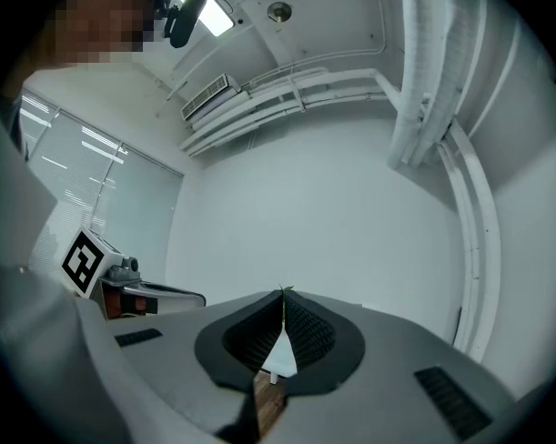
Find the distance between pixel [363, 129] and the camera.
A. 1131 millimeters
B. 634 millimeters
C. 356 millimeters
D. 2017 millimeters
A

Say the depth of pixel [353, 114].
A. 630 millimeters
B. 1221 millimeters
B

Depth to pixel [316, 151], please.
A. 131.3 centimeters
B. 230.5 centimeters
A

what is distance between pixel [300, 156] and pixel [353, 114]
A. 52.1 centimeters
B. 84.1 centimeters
B

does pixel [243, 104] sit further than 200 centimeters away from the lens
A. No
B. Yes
A

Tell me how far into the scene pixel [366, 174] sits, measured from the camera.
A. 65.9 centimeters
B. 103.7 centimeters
B

